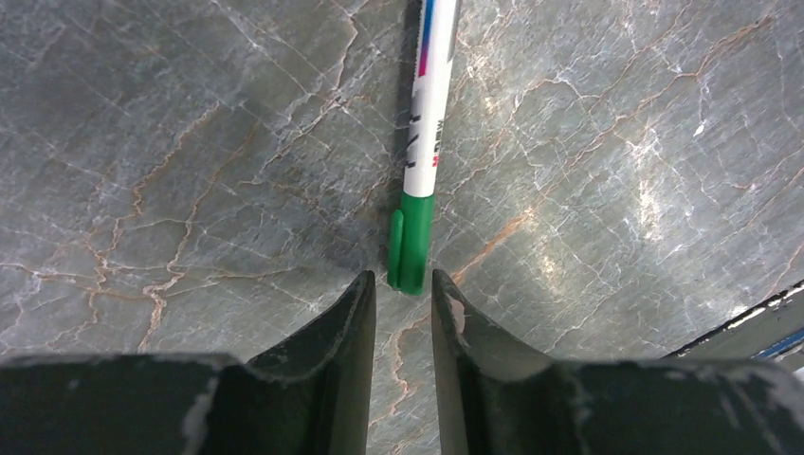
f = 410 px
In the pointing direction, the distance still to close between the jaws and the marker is 0.9 cm.
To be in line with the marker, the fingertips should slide 0.3 cm to the right.
